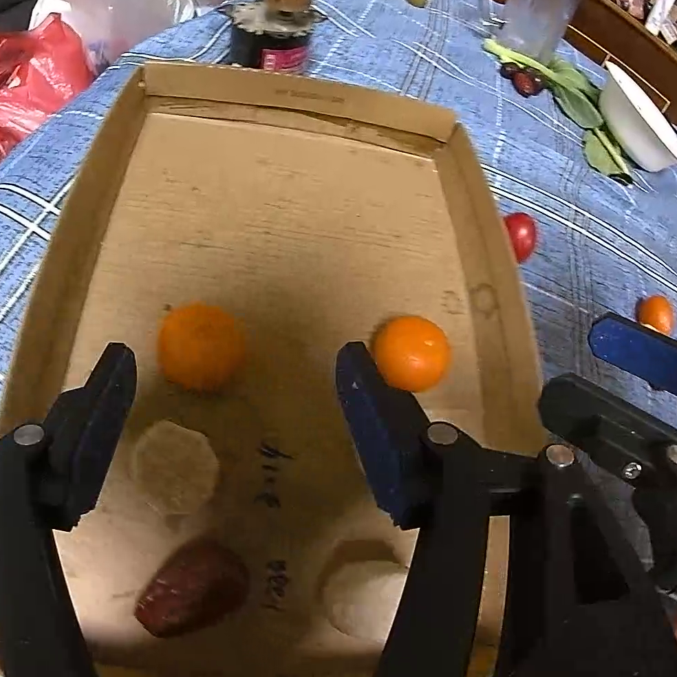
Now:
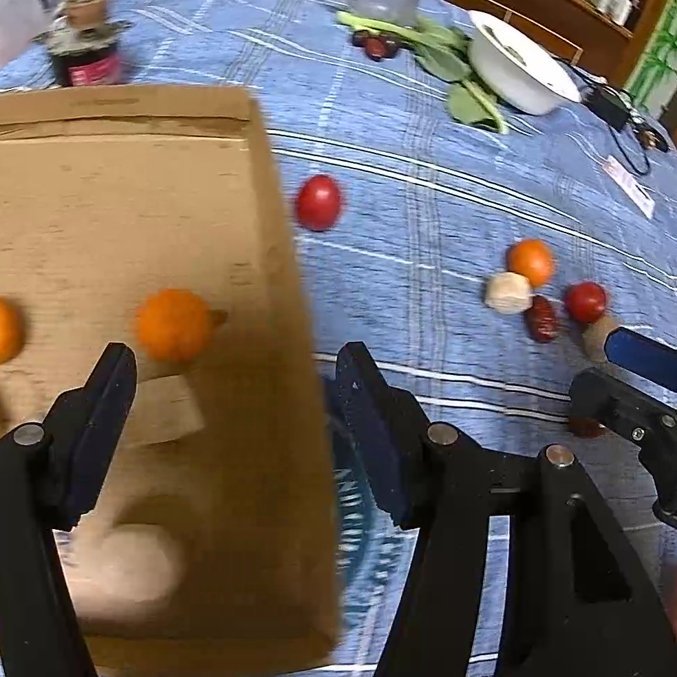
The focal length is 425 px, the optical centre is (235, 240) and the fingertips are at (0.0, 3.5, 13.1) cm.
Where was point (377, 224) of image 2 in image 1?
[548, 265]
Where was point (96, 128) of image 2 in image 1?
[289, 121]
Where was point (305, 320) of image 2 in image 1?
[535, 358]
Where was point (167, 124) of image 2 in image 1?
[366, 131]
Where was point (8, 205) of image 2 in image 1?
[194, 192]
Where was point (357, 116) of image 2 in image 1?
[525, 153]
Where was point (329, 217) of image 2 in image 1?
[523, 255]
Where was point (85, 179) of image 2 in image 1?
[284, 177]
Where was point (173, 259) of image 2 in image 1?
[387, 280]
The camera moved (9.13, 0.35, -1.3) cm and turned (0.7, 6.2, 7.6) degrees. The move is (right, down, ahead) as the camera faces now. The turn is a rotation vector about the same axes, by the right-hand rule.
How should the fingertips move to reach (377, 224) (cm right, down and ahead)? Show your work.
Match in image 1: (548, 265)
Lens distortion: too large to triangulate
Depth by eye ≈ 25.6 cm
Right of the camera ≈ 8.9 cm
Down from the camera ≈ -1.0 cm
From the fingertips = (right, down, depth) − fingertips = (8.9, -1.0, 25.6) − (0.0, 3.5, 13.1) = (8.9, -4.5, 12.5) cm
Between the fingers? no
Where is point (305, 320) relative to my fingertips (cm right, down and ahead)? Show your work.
Match in image 1: (535, 358)
Lens distortion: too large to triangulate
Depth by eye ≈ 17.5 cm
Right of the camera = (x − centre x) × depth ÷ focal length = (305 − 235) × 17.5 ÷ 425 = 2.9 cm
Down from the camera = (y − centre y) × depth ÷ focal length = (320 − 240) × 17.5 ÷ 425 = 3.3 cm
From the fingertips = (right, down, depth) − fingertips = (2.9, 3.3, 17.5) − (0.0, 3.5, 13.1) = (2.9, -0.2, 4.4) cm
Between the fingers? no
